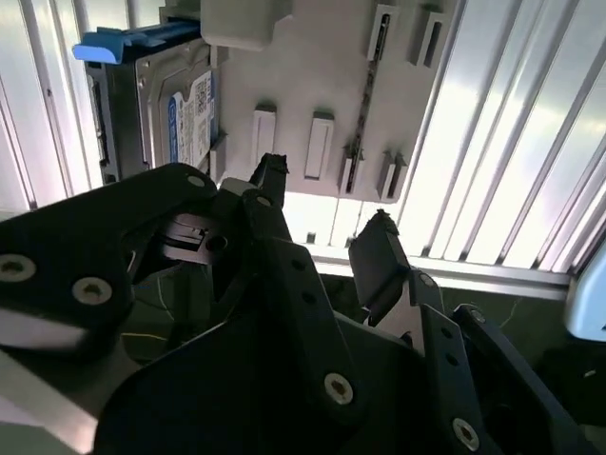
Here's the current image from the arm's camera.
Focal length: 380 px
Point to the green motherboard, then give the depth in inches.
I can't see the green motherboard here.
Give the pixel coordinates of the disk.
(x=175, y=113)
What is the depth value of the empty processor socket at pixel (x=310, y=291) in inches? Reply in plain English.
I can't see the empty processor socket here.
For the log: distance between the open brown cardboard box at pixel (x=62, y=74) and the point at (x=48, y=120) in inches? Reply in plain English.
I can't tell, because I don't see any open brown cardboard box.
